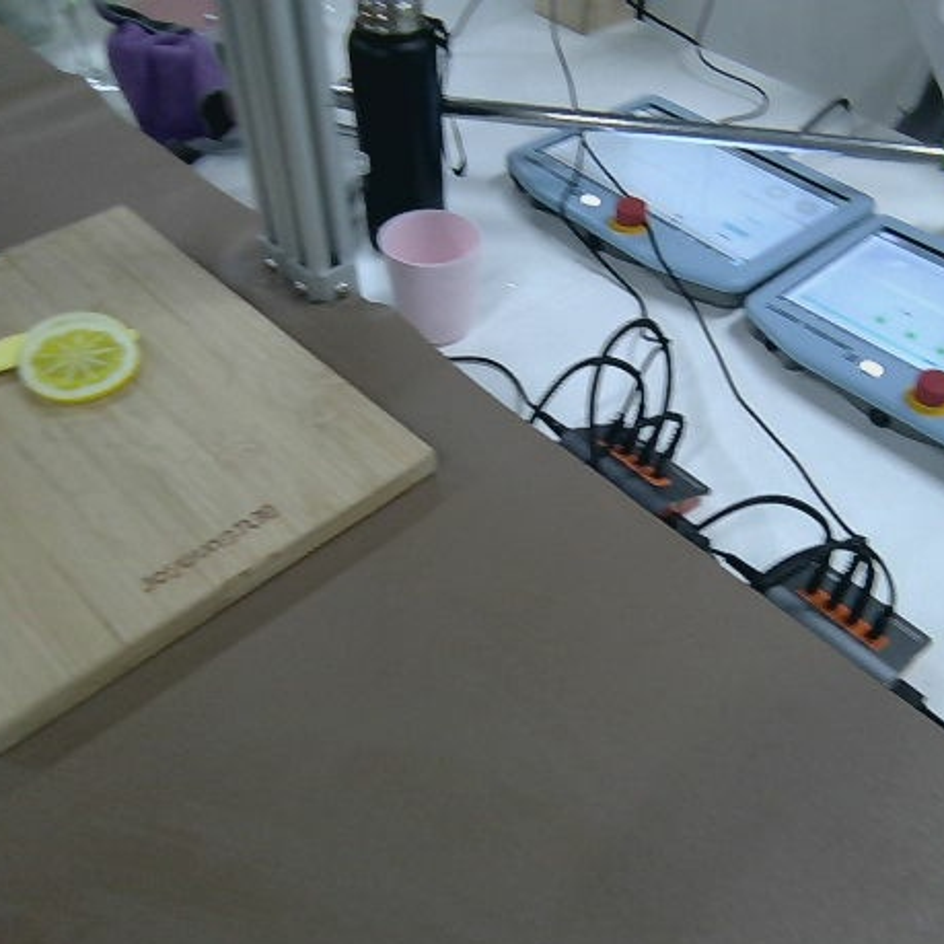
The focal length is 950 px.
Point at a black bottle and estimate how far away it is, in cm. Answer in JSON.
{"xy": [391, 40], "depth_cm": 70.5}
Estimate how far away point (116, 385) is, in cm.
52.2
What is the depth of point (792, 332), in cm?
74.9
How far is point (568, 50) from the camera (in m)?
1.133
